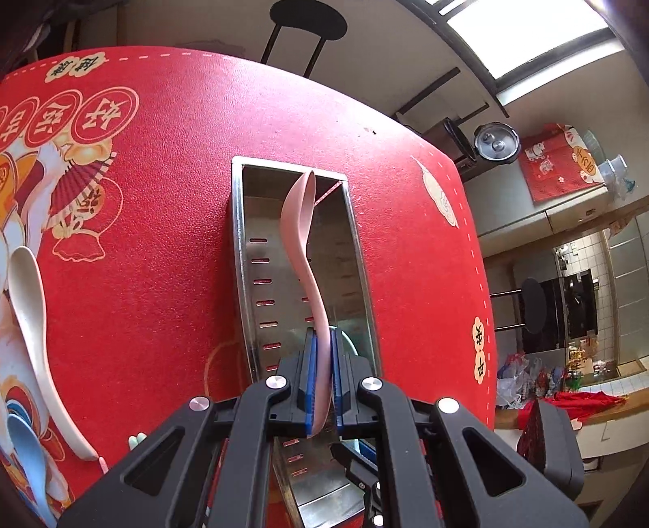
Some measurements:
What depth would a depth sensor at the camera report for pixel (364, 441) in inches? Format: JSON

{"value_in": 5.7}

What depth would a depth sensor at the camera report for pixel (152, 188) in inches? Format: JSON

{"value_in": 5.9}

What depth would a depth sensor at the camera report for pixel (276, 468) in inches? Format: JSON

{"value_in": 4.4}

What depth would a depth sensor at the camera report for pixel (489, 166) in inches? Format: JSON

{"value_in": 52.6}

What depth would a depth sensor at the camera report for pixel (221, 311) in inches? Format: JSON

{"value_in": 6.3}

